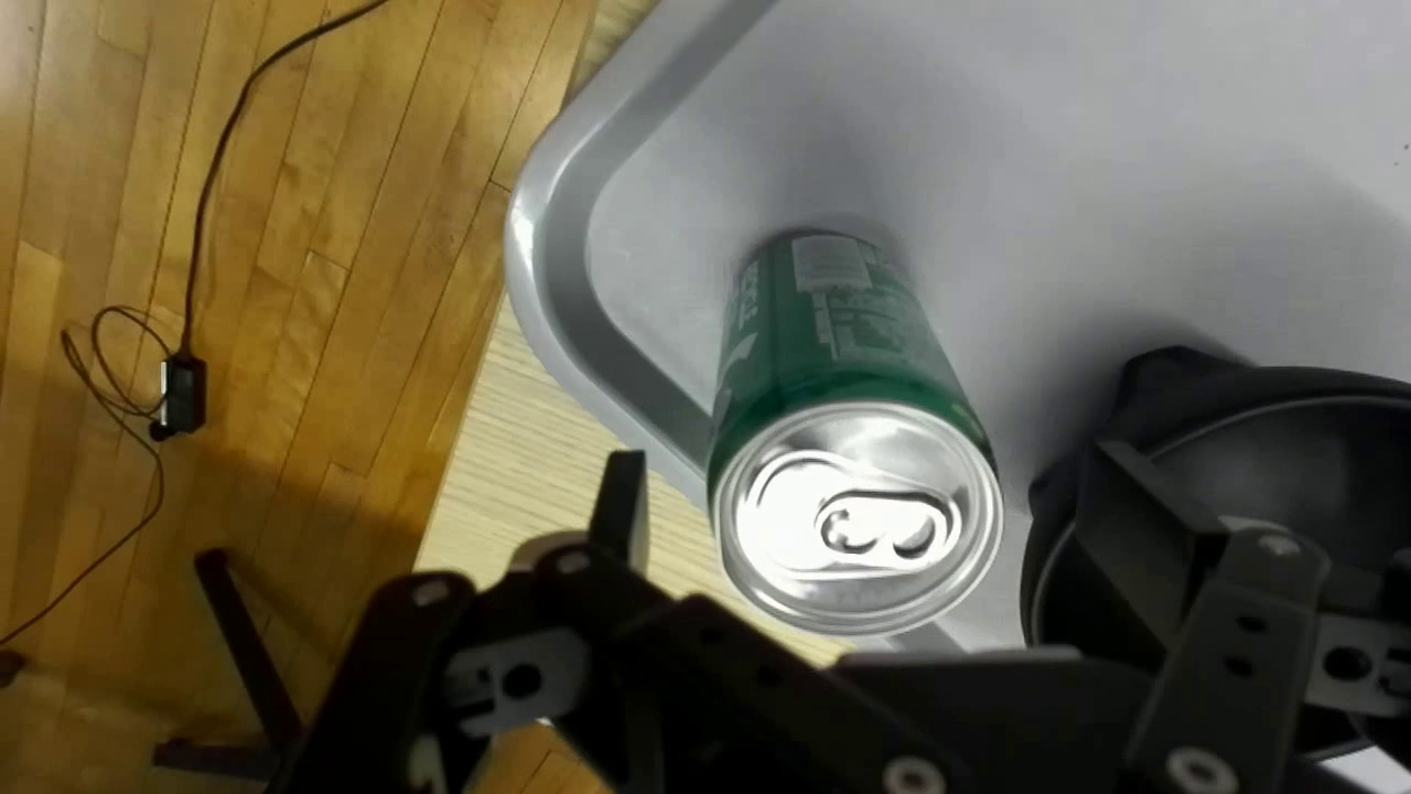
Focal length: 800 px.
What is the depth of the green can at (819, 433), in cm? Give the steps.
Physical size ≈ 5.1 cm
Edges: (710, 433), (984, 433)
Size in pixels = 984 − 710 = 274 px
Depth = focal length × physical size ÷ size in pixels = 800 × 5.1 ÷ 274 = 14.9 cm
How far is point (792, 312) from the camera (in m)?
0.174
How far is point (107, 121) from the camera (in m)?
0.983
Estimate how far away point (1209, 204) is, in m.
0.219
